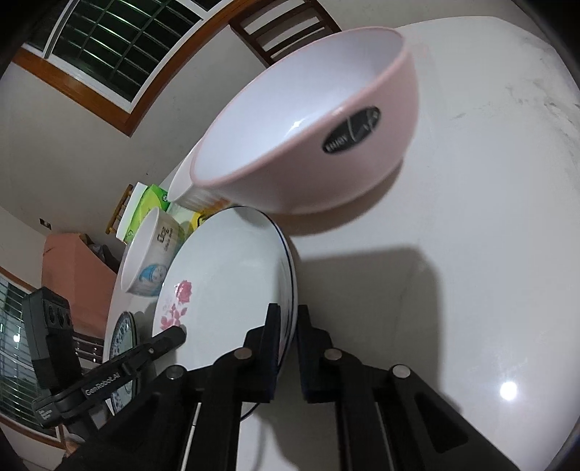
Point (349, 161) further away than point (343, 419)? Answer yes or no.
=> Yes.
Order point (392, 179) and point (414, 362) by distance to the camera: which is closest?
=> point (414, 362)
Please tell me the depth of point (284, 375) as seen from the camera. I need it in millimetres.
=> 120
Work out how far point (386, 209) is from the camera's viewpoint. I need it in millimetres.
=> 125
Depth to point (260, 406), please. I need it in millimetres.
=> 120
